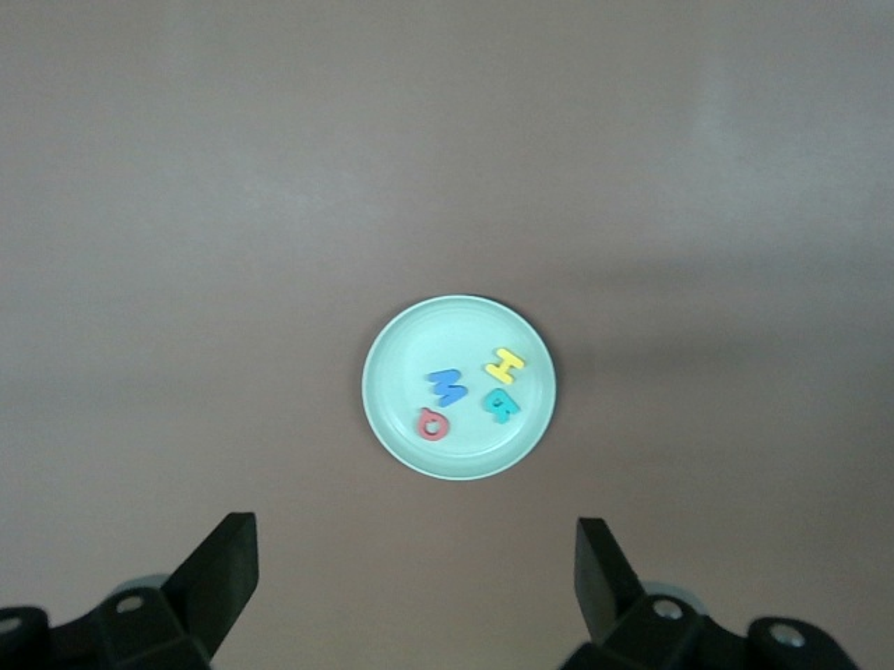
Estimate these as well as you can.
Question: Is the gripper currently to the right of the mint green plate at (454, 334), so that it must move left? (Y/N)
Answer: N

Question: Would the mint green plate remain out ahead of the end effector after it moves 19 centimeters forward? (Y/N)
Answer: Y

